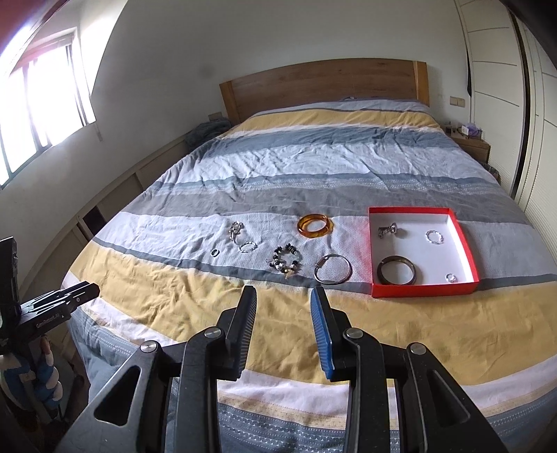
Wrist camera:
Depth of the point at (x=269, y=224) from the viewer?
531 millimeters
In three-dimensional space, how far apart are the point at (x=441, y=111) and the point at (x=217, y=278)?
2122 millimeters
From where this photo was taken, how far away is the point at (x=217, y=278)?
430 millimeters
